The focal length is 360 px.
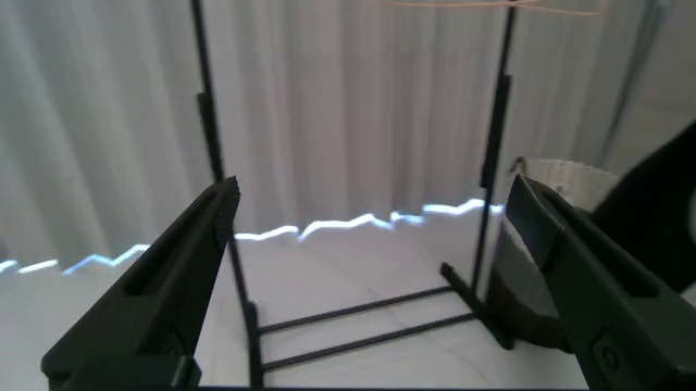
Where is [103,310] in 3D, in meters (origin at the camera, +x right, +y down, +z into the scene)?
(-0.088, 0.041, 0.127)

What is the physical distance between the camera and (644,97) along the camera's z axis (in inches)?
59.50

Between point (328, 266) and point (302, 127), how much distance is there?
580 mm

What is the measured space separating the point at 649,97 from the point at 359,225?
1354 millimetres

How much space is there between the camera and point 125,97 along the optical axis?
1265 mm

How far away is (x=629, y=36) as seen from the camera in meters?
1.644

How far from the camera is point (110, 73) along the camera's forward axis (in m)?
1.228

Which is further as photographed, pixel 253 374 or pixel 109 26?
pixel 109 26

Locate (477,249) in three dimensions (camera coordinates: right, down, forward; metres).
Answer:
(0.409, 0.165, 1.103)

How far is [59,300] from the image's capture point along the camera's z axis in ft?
4.054

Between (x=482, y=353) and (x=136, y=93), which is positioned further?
(x=136, y=93)

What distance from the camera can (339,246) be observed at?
1526 mm

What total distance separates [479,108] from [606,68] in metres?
0.676

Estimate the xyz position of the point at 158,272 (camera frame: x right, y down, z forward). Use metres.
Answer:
(-0.082, 0.033, 0.152)

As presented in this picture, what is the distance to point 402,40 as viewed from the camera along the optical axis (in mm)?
1408

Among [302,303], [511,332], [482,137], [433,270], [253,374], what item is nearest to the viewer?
[253,374]

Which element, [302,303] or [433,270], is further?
[433,270]

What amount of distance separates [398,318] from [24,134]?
1445mm

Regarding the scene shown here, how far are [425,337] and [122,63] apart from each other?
1362 millimetres

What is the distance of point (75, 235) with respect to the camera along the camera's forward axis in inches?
56.07

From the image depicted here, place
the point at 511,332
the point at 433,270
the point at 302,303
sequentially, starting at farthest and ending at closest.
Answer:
the point at 433,270
the point at 302,303
the point at 511,332

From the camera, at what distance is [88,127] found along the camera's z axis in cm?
128.5

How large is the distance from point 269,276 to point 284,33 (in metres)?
0.918
